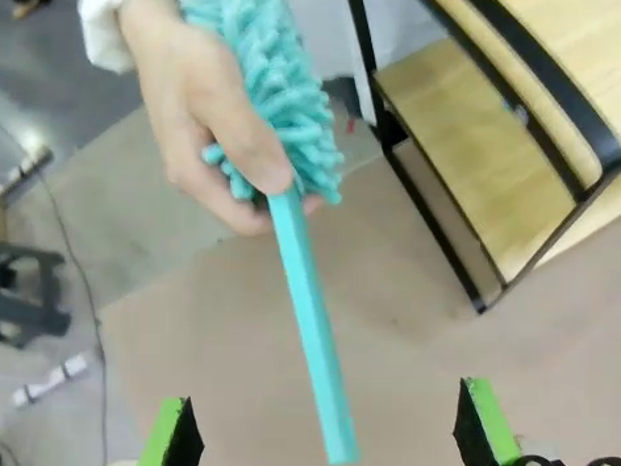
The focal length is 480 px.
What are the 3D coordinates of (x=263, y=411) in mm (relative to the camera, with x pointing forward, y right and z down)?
(478, -49, 188)

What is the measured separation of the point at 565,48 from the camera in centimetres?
15.5

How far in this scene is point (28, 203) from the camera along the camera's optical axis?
6.197ft

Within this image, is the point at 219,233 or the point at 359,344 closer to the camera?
the point at 359,344

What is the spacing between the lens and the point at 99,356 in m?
1.514

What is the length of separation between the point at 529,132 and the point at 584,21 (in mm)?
56

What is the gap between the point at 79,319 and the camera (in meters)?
1.581

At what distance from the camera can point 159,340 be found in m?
0.530

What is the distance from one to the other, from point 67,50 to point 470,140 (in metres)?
2.335

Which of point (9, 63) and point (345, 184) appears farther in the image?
point (9, 63)

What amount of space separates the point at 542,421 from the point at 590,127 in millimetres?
379

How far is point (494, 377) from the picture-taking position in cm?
43.5

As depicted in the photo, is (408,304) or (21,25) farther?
(21,25)

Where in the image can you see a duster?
(305, 328)

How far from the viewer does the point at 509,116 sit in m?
0.339

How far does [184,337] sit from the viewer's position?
523 millimetres

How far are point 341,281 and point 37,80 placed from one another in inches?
89.10

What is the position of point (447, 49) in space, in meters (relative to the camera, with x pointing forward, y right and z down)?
(0.368, 0.115, -0.153)
